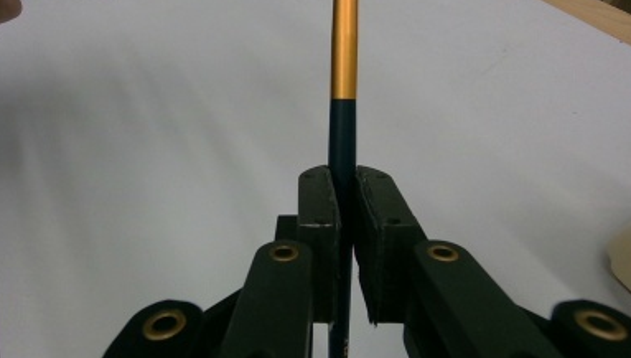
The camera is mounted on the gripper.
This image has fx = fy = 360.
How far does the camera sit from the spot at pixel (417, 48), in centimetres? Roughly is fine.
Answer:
Around 31 cm.
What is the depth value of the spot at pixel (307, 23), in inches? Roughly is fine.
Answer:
Around 13 in.
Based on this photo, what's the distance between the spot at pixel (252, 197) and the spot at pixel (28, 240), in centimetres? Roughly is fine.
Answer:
Around 13 cm.
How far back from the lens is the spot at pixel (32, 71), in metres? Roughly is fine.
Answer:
Around 0.29 m.
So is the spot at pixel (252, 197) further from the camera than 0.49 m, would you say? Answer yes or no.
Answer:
No.
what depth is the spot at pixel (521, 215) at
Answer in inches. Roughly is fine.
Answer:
Around 9 in.
